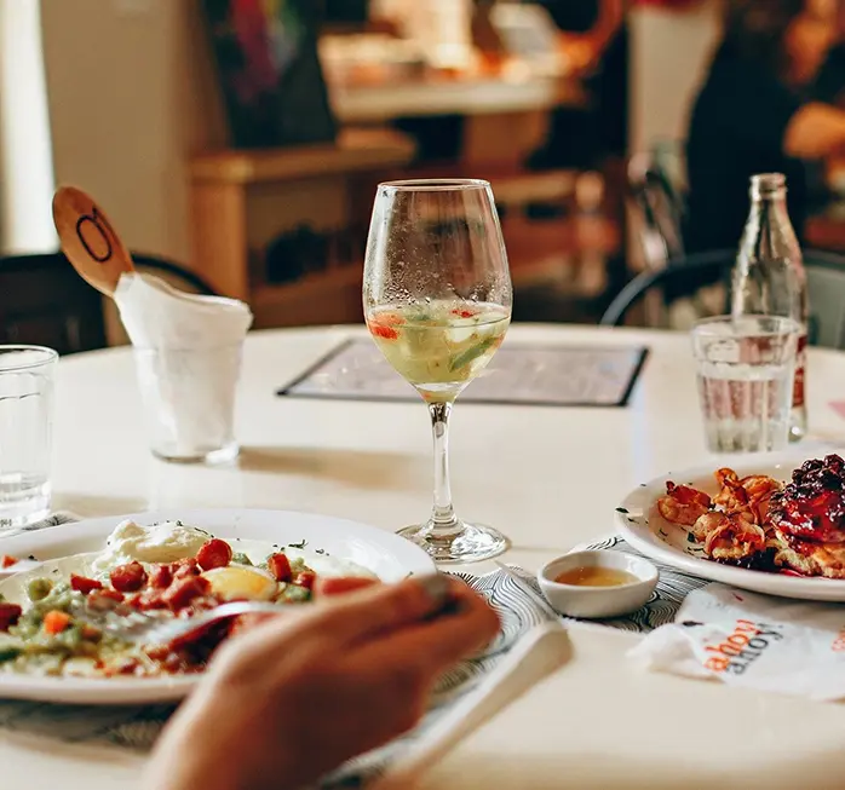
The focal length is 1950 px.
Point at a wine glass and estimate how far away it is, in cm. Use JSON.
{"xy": [440, 321], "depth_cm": 110.8}
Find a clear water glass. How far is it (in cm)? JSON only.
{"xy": [746, 381], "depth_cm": 129.2}
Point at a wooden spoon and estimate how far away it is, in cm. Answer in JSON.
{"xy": [90, 240], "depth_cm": 129.1}
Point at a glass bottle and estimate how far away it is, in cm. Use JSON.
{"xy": [772, 275], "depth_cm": 142.0}
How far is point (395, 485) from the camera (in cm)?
125.3
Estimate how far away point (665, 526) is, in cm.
110.5
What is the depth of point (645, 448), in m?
1.32
